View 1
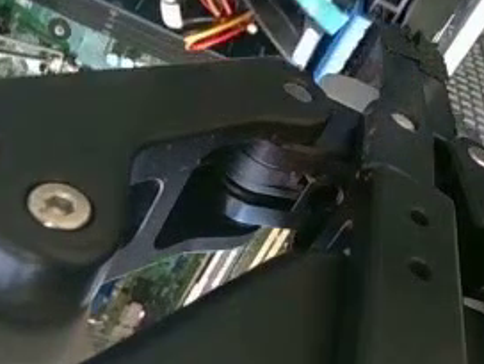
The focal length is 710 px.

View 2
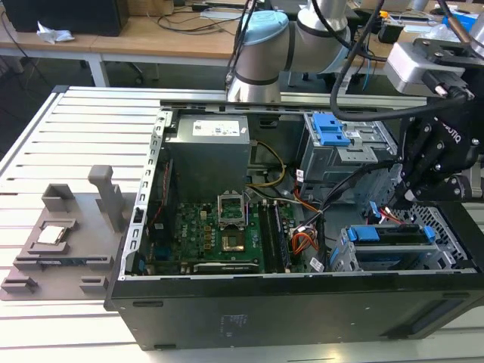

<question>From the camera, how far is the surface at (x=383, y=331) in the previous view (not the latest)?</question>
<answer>70 mm</answer>
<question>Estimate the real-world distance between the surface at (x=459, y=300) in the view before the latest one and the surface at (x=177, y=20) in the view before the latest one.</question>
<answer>234 mm</answer>
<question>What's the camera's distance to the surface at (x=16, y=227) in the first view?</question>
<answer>70 mm</answer>
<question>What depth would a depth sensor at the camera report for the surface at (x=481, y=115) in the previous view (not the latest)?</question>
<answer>271 mm</answer>
